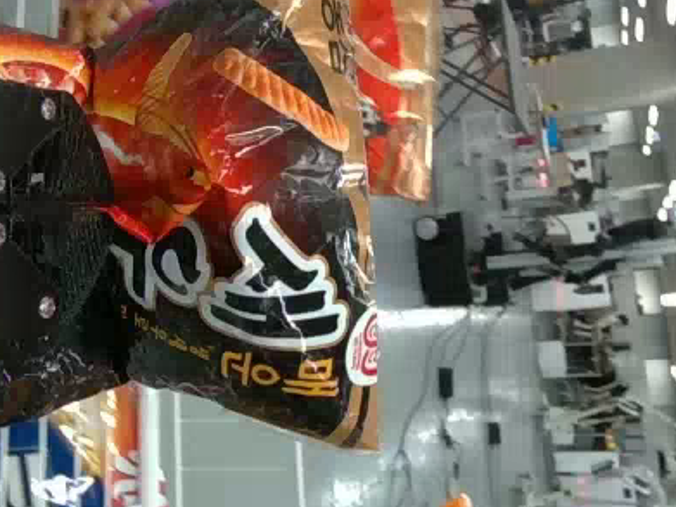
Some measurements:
Question: Compared with point [37, 203], is point [80, 504] closer to the camera? Reply YES or NO.
Answer: NO

Question: distance point [80, 504] and point [38, 170]
Tell me briefly.
Answer: Roughly 11.2 in.

Question: What is the distance between the camera and point [225, 180]? Tell me briefly.
Answer: Around 7.0 in.

